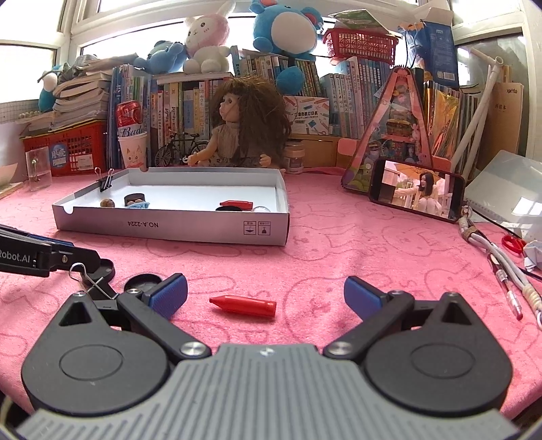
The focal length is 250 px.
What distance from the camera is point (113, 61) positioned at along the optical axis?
0.517 metres

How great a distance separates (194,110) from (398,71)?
502mm

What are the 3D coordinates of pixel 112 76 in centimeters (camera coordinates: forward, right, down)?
(51.5, -42.4, -37.8)

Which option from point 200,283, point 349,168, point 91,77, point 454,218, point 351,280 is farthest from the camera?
point 91,77

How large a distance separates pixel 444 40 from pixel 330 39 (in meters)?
0.361

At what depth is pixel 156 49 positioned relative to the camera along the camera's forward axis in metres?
0.579

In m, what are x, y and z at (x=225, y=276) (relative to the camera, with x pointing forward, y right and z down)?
(0.203, -0.035, 0.050)

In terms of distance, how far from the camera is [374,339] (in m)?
0.059

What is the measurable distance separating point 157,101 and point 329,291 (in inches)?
25.20

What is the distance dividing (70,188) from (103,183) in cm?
19.4

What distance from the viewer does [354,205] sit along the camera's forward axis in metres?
0.387

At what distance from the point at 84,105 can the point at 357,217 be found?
72.0 cm

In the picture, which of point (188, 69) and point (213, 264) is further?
point (188, 69)

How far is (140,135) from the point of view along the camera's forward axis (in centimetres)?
53.2

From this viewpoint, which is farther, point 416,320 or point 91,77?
point 91,77

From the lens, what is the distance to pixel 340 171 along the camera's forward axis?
59.3 cm

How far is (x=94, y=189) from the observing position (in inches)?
13.15

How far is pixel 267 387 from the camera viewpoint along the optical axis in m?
0.043

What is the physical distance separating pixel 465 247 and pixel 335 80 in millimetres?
501

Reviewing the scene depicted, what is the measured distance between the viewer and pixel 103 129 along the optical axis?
56.4 cm

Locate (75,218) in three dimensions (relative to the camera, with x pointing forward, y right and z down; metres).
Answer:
(0.239, -0.231, 0.004)

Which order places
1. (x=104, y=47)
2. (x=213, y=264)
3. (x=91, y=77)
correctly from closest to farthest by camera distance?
1. (x=213, y=264)
2. (x=91, y=77)
3. (x=104, y=47)

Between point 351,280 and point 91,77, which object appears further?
point 91,77
